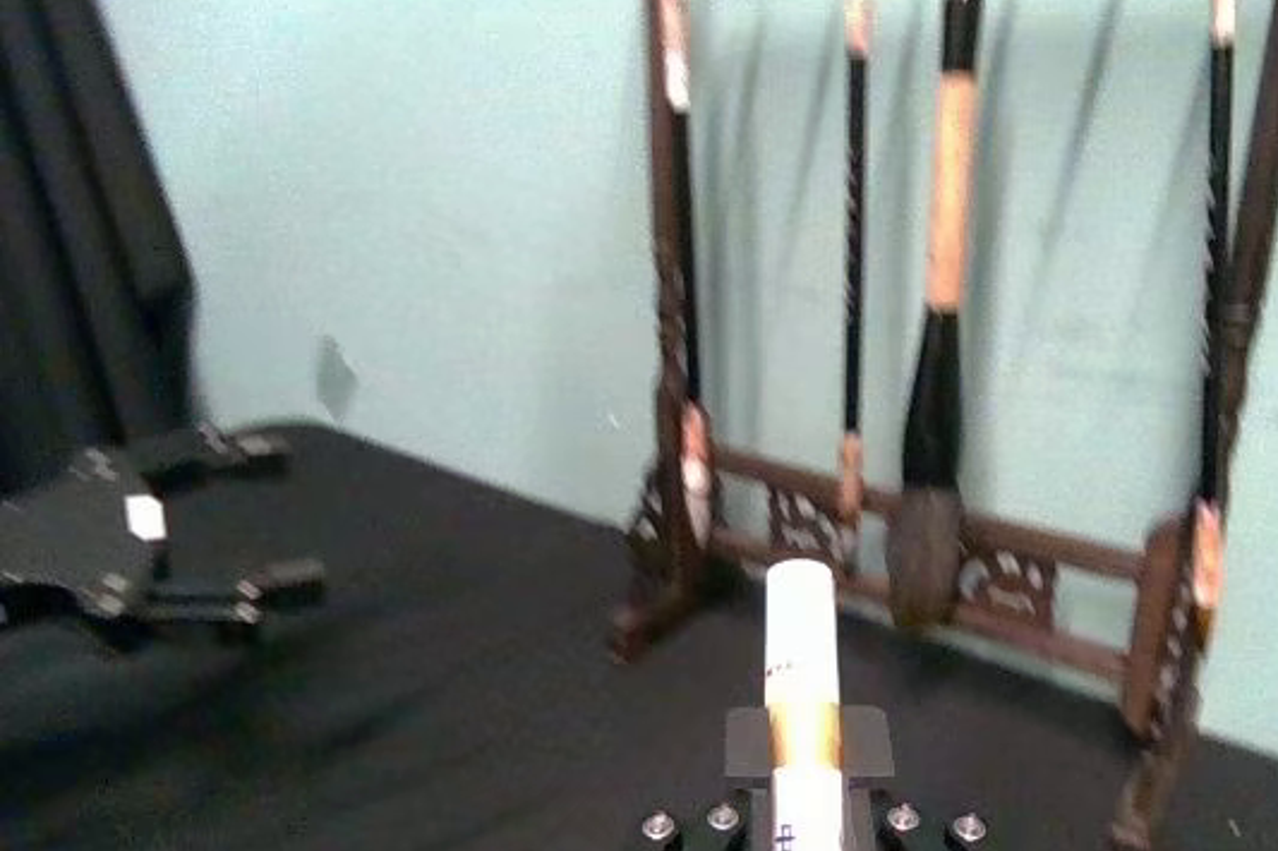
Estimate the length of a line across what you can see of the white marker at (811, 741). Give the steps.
Physical size ≈ 1.1 cm
Edges: (774, 743), (841, 741)
Size in pixels = √((841 − 774)² + (743 − 741)²) = 67 px
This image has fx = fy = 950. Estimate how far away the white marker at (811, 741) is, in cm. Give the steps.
Depth = focal length × physical size / size in pixels = 950 × 1.1 / 67 = 15.6 cm
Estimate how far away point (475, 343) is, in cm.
65.9
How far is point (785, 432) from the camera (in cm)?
51.7
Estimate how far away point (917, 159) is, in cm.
42.2
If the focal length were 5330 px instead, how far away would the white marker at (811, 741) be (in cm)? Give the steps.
Depth = focal length × physical size / size in pixels = 5330 × 1.1 / 67 = 87.5 cm
